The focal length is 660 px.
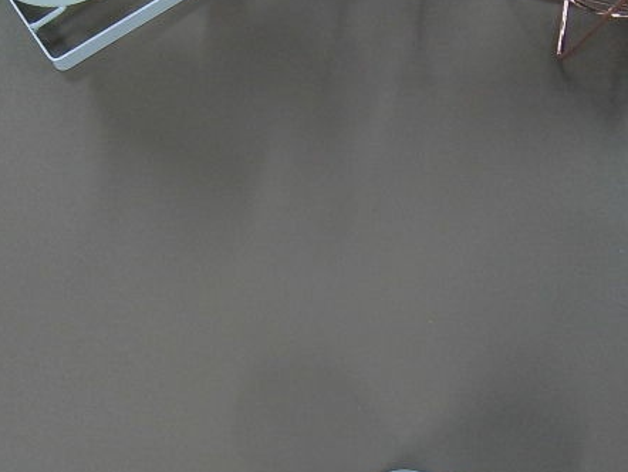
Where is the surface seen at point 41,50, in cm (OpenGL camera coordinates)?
(-16.2, 11.0, -40.0)

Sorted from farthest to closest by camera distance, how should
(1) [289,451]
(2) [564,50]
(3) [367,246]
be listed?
(2) [564,50] > (3) [367,246] > (1) [289,451]

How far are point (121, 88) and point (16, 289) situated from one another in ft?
0.433

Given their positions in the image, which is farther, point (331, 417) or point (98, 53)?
point (98, 53)

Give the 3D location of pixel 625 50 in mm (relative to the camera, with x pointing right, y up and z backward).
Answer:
(197, 117, -425)

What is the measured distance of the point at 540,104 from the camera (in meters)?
0.415

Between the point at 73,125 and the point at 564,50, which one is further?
the point at 564,50

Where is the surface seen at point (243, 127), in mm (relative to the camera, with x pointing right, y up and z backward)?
(-42, 65, -400)

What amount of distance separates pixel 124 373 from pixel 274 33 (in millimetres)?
221

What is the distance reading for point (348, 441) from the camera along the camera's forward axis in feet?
1.219

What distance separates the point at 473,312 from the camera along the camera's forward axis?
1.278 feet

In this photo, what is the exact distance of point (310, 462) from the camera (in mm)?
368

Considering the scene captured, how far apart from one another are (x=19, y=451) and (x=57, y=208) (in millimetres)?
138

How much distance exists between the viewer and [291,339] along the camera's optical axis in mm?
380

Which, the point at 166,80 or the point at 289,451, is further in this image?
the point at 166,80

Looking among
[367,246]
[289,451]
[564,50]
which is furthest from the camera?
[564,50]

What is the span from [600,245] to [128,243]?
0.282 m

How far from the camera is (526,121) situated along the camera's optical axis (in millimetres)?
412

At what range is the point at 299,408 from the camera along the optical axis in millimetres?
373

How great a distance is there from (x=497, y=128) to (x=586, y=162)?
0.191 feet

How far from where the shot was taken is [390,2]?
42.1 cm

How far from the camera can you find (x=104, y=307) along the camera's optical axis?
0.376m

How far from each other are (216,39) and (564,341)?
0.277m
